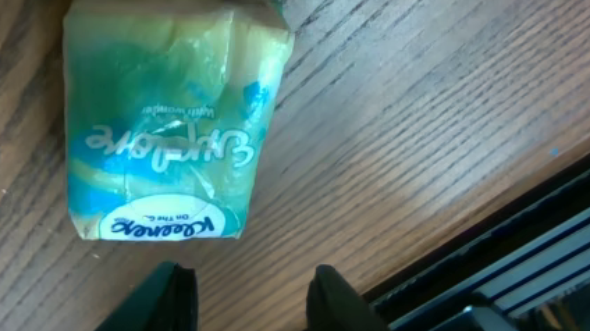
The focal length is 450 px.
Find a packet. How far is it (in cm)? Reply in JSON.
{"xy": [177, 49], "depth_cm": 9.9}
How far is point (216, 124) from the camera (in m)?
0.111
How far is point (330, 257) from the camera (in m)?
0.201
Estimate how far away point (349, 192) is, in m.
0.177
